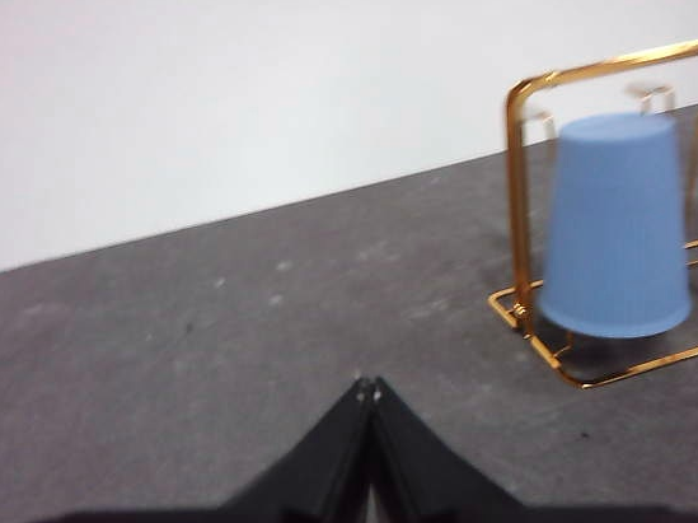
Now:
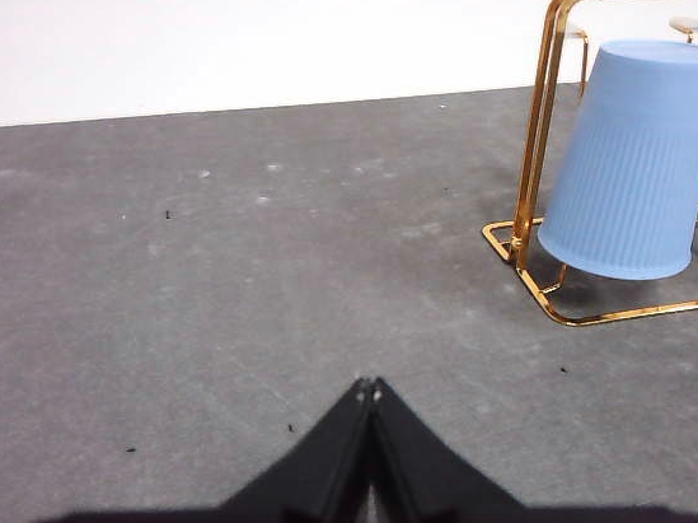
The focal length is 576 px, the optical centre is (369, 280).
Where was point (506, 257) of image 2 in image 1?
[514, 325]
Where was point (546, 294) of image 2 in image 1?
[558, 357]
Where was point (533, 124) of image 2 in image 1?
[514, 202]
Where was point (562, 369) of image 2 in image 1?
[584, 435]
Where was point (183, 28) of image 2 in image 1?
[186, 150]
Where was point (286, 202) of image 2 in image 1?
[299, 300]
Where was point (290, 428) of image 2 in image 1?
out of view
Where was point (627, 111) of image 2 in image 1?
[595, 185]
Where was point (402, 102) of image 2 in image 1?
[397, 183]
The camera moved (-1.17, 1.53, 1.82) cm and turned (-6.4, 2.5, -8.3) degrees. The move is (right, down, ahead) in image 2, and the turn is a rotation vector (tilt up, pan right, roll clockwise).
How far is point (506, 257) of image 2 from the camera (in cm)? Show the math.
In image 1: (514, 325)
Lens distortion: small
With the camera's turn undone = (514, 325) rotated by (6.4, -2.5, 8.3) degrees = (484, 279)
Shift in x = 484 - 506 = -22 px
Pixels from centre = 484 - 369 = 115 px
Depth = (focal length · move right - pixels from centre · move ahead) / shift = (576 · (-1.17) - 115 · 1.82) / (-22) = (-673.92 - 209.3) / (-22) = -883.22 / (-22) = 40.1 cm
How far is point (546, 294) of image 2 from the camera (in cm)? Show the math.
In image 1: (558, 357)
Lens distortion: small
With the camera's turn undone = (558, 357) rotated by (6.4, -2.5, 8.3) degrees = (521, 316)
Shift in x = 521 - 546 = -25 px
Pixels from centre = 521 - 369 = 152 px
Depth = (focal length · move right - pixels from centre · move ahead) / shift = (576 · (-1.17) - 152 · 1.82) / (-25) = (-673.92 - 276.64) / (-25) = -950.56 / (-25) = 38.0 cm
